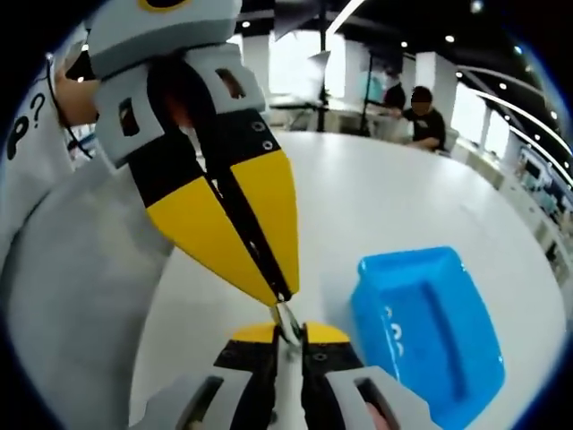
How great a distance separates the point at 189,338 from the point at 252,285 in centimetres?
13.6

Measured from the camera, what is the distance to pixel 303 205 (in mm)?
289

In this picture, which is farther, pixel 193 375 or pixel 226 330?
pixel 226 330

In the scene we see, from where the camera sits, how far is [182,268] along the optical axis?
19.6cm

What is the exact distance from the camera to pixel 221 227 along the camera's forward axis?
55mm

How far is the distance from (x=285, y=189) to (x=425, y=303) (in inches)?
8.01

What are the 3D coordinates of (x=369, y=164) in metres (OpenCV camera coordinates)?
(0.206, -0.165, 0.434)

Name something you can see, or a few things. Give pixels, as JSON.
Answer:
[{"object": "washers", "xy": [396, 331]}, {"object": "container", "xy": [448, 296]}, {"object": "tweezers", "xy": [287, 322]}]

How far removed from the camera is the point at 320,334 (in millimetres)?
88

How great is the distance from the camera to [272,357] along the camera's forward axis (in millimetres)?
66

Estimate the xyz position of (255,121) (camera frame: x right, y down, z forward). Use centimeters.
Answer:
(-1.3, -4.3, 6.6)

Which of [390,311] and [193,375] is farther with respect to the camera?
[390,311]

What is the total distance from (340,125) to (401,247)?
257.2cm

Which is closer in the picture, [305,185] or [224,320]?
[224,320]

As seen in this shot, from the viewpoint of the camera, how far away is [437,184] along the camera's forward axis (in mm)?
392

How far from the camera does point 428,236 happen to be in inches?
9.50

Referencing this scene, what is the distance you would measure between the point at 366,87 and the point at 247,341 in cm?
188.6

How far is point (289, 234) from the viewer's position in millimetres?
65
